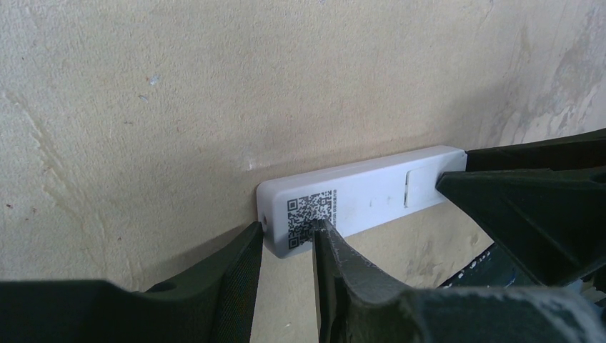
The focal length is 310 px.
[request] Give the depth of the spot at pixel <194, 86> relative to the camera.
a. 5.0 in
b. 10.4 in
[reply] a. 5.0 in
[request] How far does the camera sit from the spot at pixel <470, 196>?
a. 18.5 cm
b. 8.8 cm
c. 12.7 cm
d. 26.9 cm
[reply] a. 18.5 cm
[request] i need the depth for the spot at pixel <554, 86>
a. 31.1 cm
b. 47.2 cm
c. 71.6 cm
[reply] a. 31.1 cm
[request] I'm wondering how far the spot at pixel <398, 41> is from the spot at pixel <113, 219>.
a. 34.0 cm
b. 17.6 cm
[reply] b. 17.6 cm
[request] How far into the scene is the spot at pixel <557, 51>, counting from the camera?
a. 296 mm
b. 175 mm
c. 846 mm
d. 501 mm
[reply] a. 296 mm
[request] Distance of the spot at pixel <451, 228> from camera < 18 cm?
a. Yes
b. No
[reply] b. No
